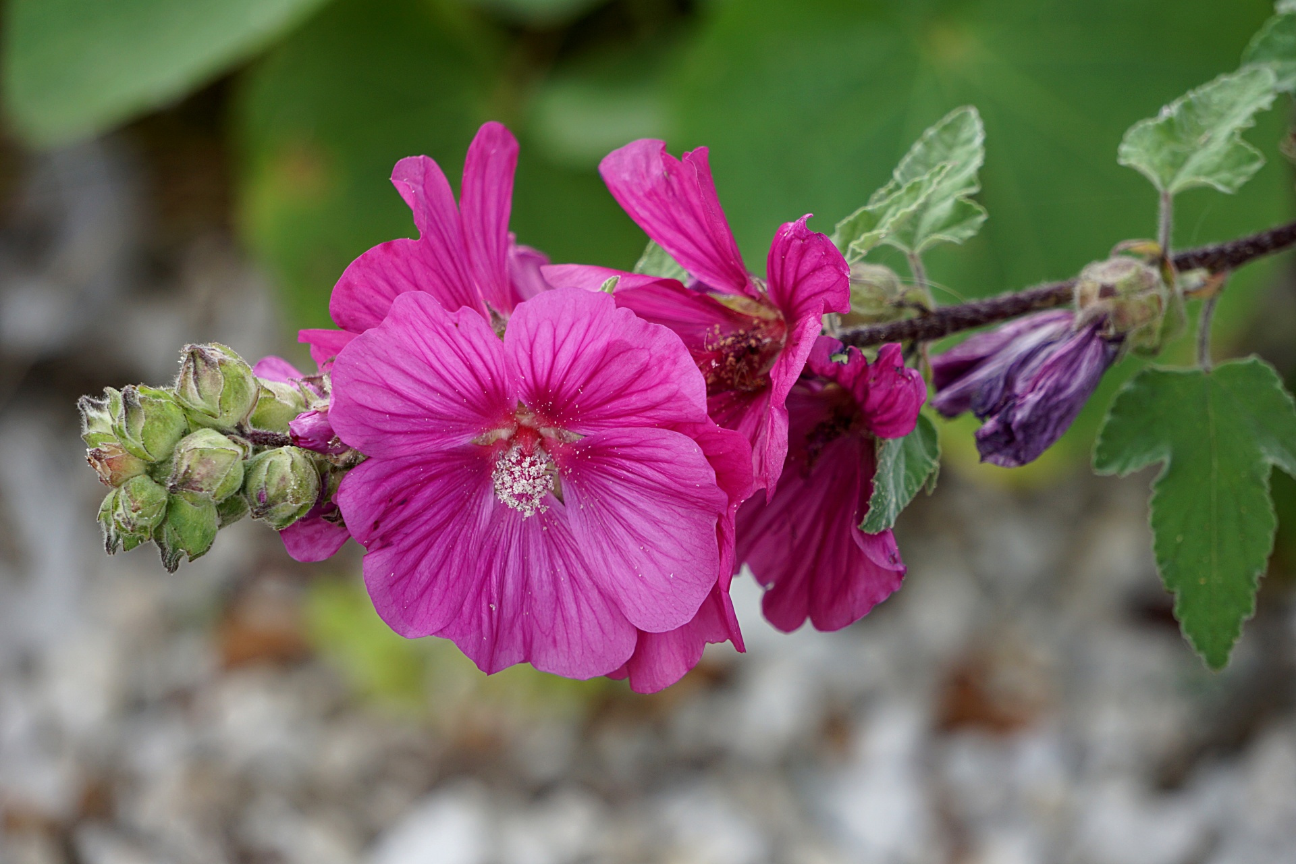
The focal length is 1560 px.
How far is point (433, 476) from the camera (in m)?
0.25
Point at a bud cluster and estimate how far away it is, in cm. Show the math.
Location: (200, 456)
Opposite edges: (98, 474), (316, 399)
Size in the image = sqrt((316 - 98)^2 + (474 - 399)^2) = 231 px
True size ≈ 3.5 cm
Depth = focal length * true size / size in the image = 1560 * 3.5 / 231 = 23.6 cm
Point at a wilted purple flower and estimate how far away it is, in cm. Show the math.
Location: (1022, 383)
Opposite edges: (946, 416), (1115, 339)
Size in the image = sqrt((1115 - 946)^2 + (416 - 339)^2) = 186 px
True size ≈ 3.3 cm
Depth = focal length * true size / size in the image = 1560 * 3.3 / 186 = 27.7 cm
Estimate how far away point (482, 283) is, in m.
0.27
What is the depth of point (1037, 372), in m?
0.28
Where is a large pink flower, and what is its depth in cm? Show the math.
Location: (532, 480)
Opposite edges: (337, 359), (714, 588)
Size in the image = sqrt((714 - 337)^2 + (588 - 359)^2) = 441 px
True size ≈ 7.0 cm
Depth = focal length * true size / size in the image = 1560 * 7.0 / 441 = 24.8 cm
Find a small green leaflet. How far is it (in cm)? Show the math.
Location: (1203, 135)
Opposite edges: (1142, 174), (1276, 83)
Size in the image = sqrt((1276 - 1142)^2 + (174 - 83)^2) = 162 px
True size ≈ 2.9 cm
Depth = focal length * true size / size in the image = 1560 * 2.9 / 162 = 27.9 cm
